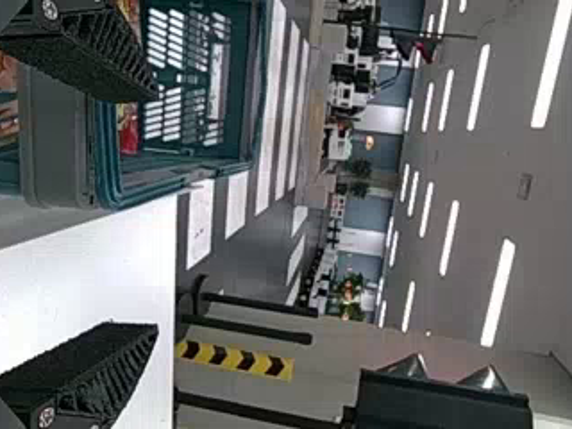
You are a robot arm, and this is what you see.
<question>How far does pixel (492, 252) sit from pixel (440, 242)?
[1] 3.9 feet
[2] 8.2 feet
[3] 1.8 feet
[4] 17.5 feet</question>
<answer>2</answer>
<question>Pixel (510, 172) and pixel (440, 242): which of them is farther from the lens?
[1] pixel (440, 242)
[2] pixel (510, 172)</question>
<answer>1</answer>
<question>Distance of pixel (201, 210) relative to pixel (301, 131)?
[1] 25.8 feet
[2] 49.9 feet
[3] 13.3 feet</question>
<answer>3</answer>
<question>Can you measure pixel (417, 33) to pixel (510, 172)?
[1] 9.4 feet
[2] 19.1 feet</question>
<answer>1</answer>
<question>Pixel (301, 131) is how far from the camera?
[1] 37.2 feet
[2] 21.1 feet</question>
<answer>2</answer>
